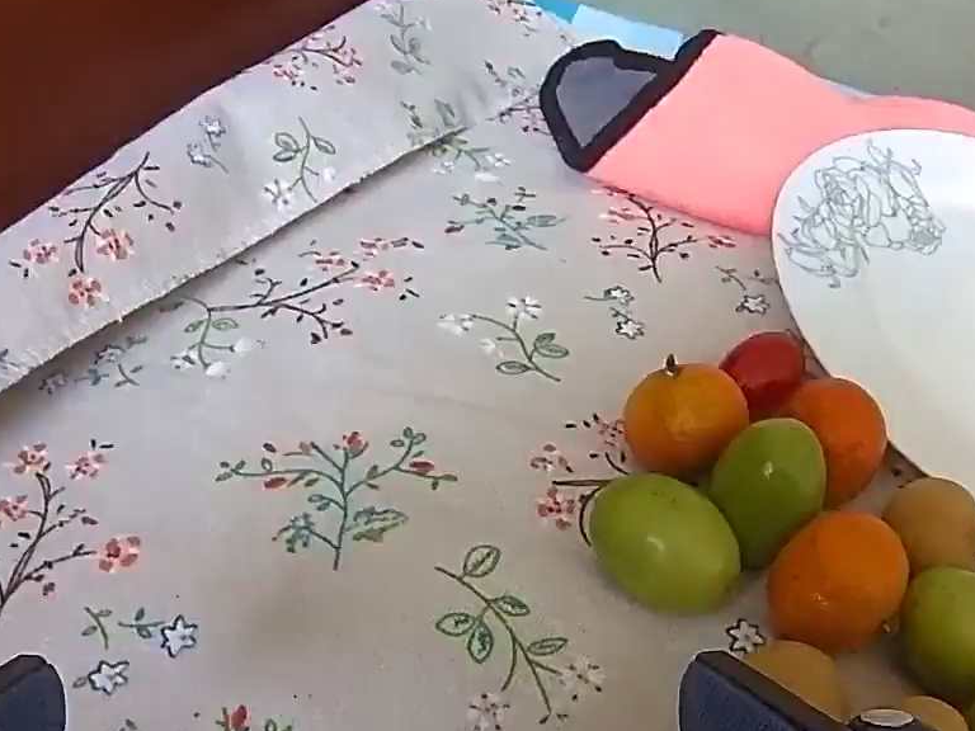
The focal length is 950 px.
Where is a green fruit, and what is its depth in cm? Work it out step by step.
Position in the image: (665, 545)
Endpoints: (601, 488), (723, 598)
Size in the image = √((723 - 601)² + (598 - 488)²) = 164 px
Real size ≈ 3.7 cm
Depth = focal length × real size / size in the image = 950 × 3.7 / 164 = 21.4 cm
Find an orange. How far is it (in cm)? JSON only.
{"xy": [842, 574], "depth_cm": 18.2}
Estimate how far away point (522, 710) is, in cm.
19.3
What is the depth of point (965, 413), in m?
0.239
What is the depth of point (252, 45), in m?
0.335
